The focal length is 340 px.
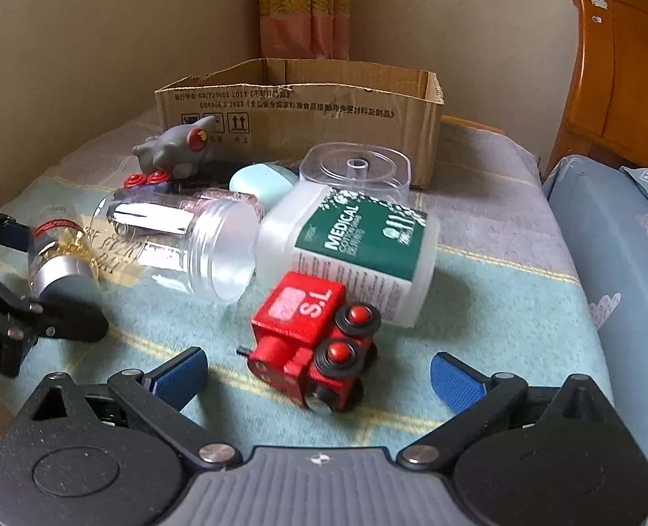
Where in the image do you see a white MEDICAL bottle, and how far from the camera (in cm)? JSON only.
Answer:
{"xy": [359, 252], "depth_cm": 15.0}

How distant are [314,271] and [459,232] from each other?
133mm

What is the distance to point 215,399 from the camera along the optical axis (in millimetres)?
136

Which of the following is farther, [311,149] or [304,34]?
[304,34]

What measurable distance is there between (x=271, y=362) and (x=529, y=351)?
13.5 centimetres

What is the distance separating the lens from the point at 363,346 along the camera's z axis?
0.135 meters

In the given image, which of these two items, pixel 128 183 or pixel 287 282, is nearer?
pixel 287 282

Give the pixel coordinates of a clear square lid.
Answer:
[355, 169]

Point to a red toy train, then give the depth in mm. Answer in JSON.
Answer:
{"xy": [317, 340], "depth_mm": 131}

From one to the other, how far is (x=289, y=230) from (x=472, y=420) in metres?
0.116

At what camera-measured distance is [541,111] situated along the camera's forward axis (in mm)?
896

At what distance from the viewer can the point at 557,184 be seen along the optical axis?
794 millimetres

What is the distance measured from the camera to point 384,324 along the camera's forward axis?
0.170m

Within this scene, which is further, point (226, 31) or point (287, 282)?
point (226, 31)

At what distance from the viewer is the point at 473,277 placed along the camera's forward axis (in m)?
0.200

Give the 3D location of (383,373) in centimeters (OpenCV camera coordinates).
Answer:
(2.7, 5.0, 14.9)

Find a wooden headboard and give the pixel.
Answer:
[632,71]

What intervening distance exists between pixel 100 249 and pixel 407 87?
421 millimetres

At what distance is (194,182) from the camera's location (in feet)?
0.854

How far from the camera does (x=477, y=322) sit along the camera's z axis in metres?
0.173

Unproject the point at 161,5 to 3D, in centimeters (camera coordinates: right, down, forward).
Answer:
(-30.0, -48.5, 45.7)
